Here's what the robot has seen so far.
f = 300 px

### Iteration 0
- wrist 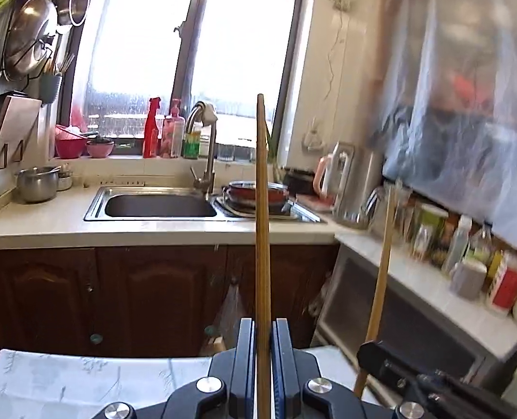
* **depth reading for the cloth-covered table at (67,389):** 33.8 cm

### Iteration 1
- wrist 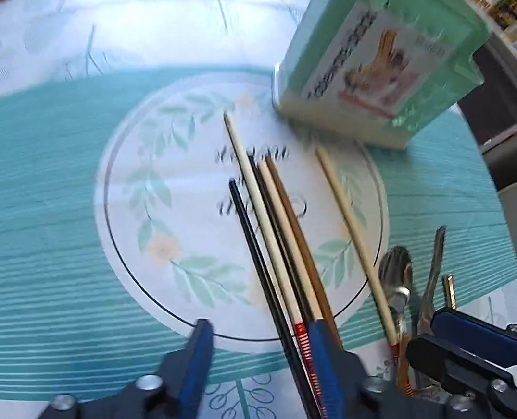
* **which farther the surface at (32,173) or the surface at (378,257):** The surface at (378,257)
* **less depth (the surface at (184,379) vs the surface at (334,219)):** The surface at (184,379)
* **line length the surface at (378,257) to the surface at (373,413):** 16.7 cm
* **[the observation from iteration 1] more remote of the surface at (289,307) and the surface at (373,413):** The surface at (289,307)
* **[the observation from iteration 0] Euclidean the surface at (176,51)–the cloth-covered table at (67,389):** 175.2 cm
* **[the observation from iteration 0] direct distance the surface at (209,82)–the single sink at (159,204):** 91.5 cm
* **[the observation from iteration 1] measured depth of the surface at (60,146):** 18.8 cm
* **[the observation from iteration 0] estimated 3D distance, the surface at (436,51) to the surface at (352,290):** 108.9 cm
